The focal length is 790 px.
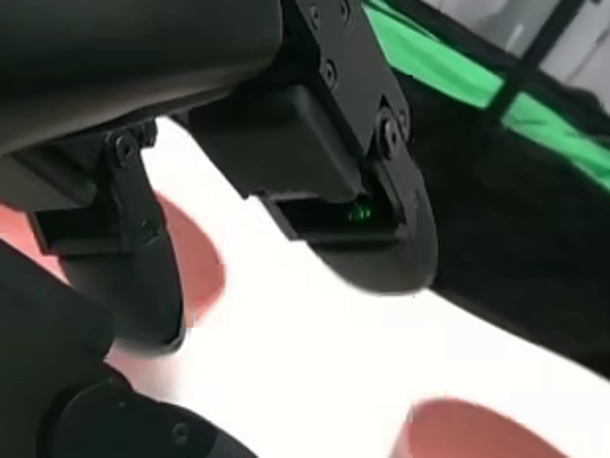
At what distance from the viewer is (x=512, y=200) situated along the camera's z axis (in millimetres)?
917

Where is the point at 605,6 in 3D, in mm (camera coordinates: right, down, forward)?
(720, -533, 1905)

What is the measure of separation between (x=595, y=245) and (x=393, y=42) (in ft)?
1.092

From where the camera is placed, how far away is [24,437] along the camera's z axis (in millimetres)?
104

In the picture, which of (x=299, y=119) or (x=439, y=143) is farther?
(x=439, y=143)

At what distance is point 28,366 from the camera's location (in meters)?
0.105

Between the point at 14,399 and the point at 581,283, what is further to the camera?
the point at 581,283

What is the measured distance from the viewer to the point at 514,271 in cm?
93.7

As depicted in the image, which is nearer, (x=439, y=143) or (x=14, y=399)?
(x=14, y=399)

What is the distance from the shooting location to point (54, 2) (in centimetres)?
6.6

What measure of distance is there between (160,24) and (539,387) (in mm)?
524

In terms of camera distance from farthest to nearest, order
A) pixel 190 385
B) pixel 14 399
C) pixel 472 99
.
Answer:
pixel 472 99 > pixel 190 385 > pixel 14 399

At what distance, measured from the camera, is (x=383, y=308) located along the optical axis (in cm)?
52.0

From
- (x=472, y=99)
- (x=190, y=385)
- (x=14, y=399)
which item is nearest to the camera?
(x=14, y=399)

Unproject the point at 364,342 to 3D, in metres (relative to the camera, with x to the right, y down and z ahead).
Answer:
(0.035, 0.067, 0.461)

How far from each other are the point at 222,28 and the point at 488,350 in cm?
50.4

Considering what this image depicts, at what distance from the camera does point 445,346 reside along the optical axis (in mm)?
519

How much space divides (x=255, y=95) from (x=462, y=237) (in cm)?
84.0

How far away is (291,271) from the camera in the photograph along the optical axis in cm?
49.3

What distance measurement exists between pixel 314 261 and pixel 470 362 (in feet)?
0.406

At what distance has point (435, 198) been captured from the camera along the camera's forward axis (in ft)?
3.039

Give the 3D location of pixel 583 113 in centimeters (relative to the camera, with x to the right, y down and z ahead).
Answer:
(43.8, -18.1, 124.4)

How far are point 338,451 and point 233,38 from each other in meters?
0.295
